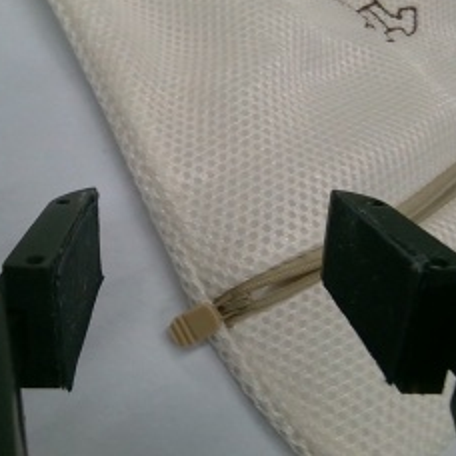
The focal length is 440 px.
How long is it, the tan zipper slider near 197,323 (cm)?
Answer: Around 1.9 cm, longest side.
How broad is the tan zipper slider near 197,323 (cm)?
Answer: Looks like 1.1 cm.
